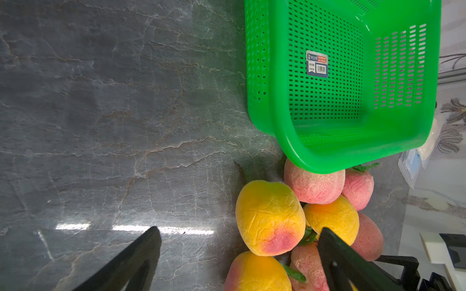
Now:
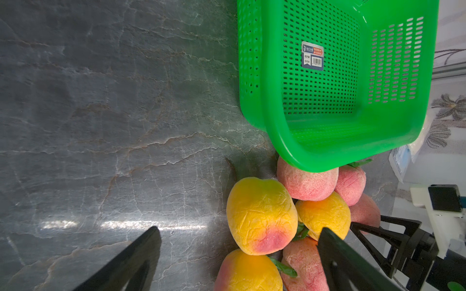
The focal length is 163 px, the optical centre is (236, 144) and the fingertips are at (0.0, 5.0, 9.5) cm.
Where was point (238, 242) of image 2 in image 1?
[248, 242]
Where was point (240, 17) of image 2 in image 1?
[248, 30]
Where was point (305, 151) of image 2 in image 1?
[311, 154]
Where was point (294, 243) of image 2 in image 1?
[302, 247]
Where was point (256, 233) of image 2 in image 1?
[265, 233]
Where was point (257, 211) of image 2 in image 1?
[266, 212]
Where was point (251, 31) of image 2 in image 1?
[259, 42]
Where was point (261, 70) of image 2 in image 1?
[269, 78]
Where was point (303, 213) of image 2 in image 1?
[310, 216]
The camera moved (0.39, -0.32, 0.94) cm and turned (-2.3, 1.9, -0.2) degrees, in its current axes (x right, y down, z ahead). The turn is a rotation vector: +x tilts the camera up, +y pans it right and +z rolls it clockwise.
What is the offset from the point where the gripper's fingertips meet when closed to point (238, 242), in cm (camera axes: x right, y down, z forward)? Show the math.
In image 1: (248, 242)
Lens distortion: small
Corrected for the turn = (248, 242) rotated by (2.3, -1.9, 0.2) degrees = (242, 233)
Parallax in y = 233 - 242 = -9 px, too small to triangulate
Estimated depth ~ 16.0 cm
Right of the camera ~ 0.3 cm
Down from the camera ~ 9.1 cm
From the fingertips = (right, down, depth) - fingertips = (0.3, 9.1, 16.0) - (0.0, 5.0, 9.5) = (0.3, 4.1, 6.5) cm
If I closed now, would that point be between the fingertips? no
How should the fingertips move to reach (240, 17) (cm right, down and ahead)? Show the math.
In image 1: (248, 30)
Lens distortion: small
Corrected for the turn = (248, 30) rotated by (2.3, -1.9, 0.2) degrees = (243, 20)
Parallax in x = 243 - 240 = 3 px, too small to triangulate
Estimated depth ~ 17.2 cm
Right of the camera ~ 0.5 cm
Down from the camera ~ -12.6 cm
From the fingertips = (right, down, depth) - fingertips = (0.5, -12.6, 17.2) - (0.0, 5.0, 9.5) = (0.5, -17.6, 7.7) cm
If I closed now, would that point be between the fingertips? no
